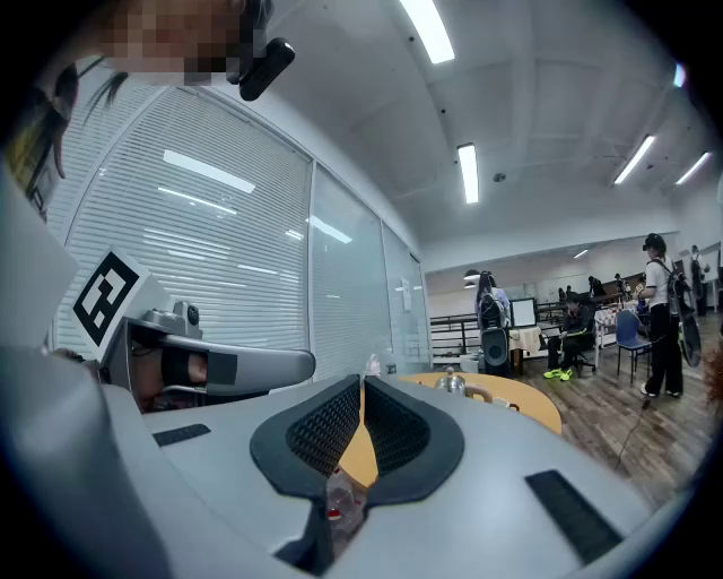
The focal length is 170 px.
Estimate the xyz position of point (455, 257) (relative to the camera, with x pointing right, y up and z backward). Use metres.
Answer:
(2.066, 0.768, -3.484)

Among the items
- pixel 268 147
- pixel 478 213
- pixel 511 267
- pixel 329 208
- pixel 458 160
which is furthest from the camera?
pixel 511 267

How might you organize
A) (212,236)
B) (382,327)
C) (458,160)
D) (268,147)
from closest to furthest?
1. (212,236)
2. (268,147)
3. (382,327)
4. (458,160)

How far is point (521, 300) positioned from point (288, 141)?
3.446 m

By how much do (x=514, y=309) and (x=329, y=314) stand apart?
279.7 cm

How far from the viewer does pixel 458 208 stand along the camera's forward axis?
3490mm

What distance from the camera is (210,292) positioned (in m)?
0.547

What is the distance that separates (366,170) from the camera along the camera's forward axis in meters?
1.978

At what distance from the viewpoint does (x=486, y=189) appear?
293.4cm

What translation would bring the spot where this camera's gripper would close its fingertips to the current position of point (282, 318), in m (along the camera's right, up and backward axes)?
(-0.399, -0.082, -0.708)

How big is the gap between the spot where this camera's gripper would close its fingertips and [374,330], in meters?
1.449

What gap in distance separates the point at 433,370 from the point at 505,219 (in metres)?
3.651

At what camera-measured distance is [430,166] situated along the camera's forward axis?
252.9 centimetres

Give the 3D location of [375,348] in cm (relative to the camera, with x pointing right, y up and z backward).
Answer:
(11.5, -51.5, -149.1)

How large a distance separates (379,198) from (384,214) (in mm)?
230

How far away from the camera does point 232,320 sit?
1.991 feet

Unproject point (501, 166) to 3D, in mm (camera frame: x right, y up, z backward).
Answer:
(2654, 2404, -2297)

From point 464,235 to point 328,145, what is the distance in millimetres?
3355

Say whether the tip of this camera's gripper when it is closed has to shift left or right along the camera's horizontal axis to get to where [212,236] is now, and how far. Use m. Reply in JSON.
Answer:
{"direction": "left", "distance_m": 0.628}

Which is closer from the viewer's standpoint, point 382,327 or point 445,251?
point 382,327

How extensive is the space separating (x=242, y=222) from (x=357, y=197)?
123.6 centimetres

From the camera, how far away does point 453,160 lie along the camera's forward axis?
2.343 meters

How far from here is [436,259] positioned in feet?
12.138

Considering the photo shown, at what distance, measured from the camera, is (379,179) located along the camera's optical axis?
2292mm

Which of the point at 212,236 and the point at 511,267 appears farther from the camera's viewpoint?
the point at 511,267

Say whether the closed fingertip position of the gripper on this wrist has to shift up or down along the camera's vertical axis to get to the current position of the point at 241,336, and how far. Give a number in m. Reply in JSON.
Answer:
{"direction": "down", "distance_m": 0.138}
